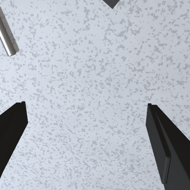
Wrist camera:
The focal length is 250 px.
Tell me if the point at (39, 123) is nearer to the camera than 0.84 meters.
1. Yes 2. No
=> 1. Yes
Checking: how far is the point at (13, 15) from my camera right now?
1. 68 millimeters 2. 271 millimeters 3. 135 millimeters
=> 2. 271 millimeters
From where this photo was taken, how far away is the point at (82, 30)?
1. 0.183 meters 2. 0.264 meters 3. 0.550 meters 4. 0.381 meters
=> 2. 0.264 meters
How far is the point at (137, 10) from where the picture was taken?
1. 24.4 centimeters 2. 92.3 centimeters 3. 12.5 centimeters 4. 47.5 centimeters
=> 1. 24.4 centimeters
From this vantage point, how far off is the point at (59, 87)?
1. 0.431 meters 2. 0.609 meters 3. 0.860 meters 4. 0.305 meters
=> 4. 0.305 meters
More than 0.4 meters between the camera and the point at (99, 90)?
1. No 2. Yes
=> 1. No
